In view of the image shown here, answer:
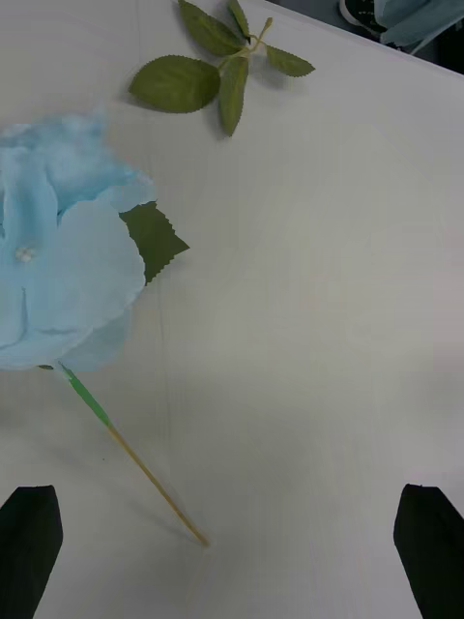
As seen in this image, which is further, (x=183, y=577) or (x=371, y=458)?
(x=371, y=458)

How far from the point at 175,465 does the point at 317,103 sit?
32.9 cm

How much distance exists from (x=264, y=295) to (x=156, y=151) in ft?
0.439

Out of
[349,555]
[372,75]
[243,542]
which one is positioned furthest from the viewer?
[372,75]

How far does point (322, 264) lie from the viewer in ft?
1.089

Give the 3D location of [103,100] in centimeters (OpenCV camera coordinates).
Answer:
(-8.6, -14.4, 25.7)

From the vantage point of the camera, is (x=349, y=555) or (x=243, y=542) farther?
(x=349, y=555)

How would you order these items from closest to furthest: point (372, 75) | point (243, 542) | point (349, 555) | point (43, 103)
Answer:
point (43, 103), point (243, 542), point (349, 555), point (372, 75)

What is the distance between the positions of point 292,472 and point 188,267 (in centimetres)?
18.2

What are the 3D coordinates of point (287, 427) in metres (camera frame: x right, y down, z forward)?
(0.046, 0.094, 0.303)

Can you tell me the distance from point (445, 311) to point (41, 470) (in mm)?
399

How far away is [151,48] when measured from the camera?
276 mm

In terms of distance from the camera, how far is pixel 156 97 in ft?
0.889

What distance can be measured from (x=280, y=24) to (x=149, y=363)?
0.315 meters

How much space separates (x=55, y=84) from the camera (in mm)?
244

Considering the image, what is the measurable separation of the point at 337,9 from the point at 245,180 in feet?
5.121

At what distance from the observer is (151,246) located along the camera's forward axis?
23.9 centimetres

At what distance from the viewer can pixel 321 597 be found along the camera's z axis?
305 millimetres

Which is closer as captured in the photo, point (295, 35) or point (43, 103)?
point (43, 103)

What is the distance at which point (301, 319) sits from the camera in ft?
1.040

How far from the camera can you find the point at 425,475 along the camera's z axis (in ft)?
1.219

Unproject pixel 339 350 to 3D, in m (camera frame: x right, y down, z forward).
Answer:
(0.097, 0.036, 0.334)

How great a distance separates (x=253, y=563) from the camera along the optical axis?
0.920ft
